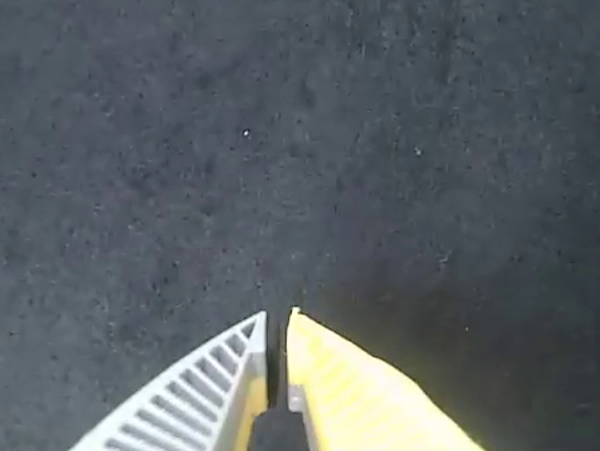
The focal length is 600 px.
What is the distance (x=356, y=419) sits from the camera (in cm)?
9.7

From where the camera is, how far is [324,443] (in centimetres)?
9.3

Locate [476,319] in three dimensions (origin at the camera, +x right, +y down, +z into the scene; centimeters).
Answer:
(4.5, 2.4, 15.4)

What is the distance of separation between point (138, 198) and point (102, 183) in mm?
10

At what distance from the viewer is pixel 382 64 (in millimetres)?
159

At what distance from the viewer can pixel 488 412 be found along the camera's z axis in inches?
5.98

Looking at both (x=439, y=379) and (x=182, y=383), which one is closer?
(x=182, y=383)

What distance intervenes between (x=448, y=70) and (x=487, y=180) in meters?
0.030

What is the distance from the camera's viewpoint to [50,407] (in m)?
0.158

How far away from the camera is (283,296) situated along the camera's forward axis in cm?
15.6

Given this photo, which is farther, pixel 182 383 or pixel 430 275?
pixel 430 275

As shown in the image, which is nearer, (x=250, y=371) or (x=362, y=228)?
(x=250, y=371)

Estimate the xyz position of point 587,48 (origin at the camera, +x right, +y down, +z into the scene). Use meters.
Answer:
(0.074, -0.045, 0.157)

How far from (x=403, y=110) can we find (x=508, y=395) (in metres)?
0.077

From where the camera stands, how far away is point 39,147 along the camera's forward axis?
162mm

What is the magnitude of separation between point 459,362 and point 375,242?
0.121ft

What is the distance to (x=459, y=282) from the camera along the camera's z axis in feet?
0.506

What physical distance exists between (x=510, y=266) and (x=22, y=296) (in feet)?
0.417

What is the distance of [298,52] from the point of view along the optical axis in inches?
6.31

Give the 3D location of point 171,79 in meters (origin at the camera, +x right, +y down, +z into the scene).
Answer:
(-0.034, -0.039, 0.162)

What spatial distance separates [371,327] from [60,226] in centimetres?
8.6
